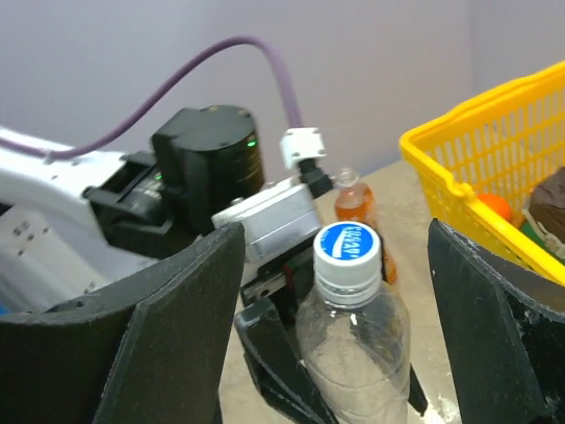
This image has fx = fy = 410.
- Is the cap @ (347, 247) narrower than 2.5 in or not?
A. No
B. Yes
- B.
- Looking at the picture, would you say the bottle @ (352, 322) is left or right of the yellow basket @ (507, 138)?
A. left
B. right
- A.
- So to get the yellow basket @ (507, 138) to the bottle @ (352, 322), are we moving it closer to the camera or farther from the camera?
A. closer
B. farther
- A.
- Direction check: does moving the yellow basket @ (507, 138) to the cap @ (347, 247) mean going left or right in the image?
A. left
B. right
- A.
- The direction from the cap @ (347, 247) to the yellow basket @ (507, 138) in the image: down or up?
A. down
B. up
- B.
